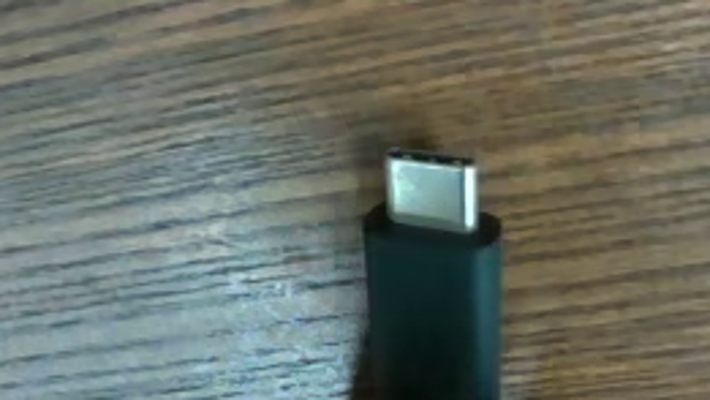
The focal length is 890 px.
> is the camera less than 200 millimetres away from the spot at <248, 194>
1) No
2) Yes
2)
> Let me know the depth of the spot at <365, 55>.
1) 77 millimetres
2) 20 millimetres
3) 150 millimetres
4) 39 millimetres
1)
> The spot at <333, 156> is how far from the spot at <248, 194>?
9 millimetres
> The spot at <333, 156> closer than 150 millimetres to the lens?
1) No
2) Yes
2)
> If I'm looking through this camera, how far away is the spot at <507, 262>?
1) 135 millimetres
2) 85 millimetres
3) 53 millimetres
2)
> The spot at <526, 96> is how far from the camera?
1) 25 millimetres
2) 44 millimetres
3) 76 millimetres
3)
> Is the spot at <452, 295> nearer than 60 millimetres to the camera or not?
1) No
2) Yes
1)
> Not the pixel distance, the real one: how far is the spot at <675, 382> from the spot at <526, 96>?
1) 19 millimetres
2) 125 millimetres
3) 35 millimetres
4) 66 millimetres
3)
